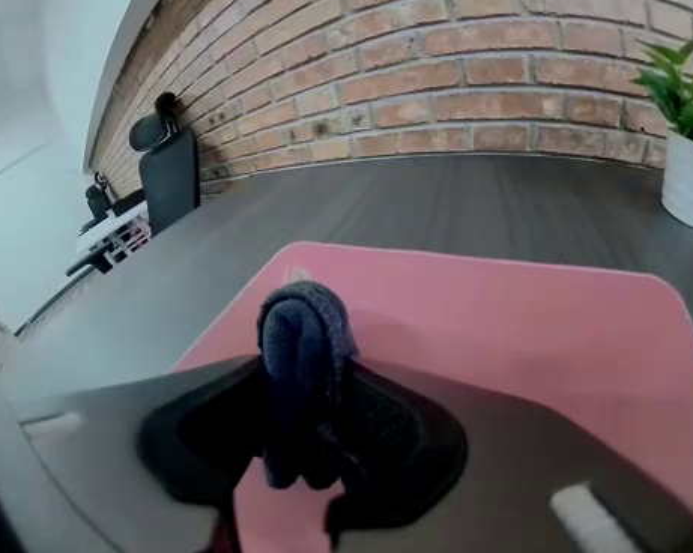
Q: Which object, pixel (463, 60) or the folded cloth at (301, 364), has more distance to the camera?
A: pixel (463, 60)
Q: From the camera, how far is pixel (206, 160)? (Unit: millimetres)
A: Around 691 mm.
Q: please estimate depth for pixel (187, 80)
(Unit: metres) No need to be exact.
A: Approximately 0.46 m.
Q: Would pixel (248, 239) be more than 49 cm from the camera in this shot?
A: no
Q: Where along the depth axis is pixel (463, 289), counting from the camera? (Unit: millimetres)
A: Looks like 174 mm.
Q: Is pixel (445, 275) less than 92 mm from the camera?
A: no
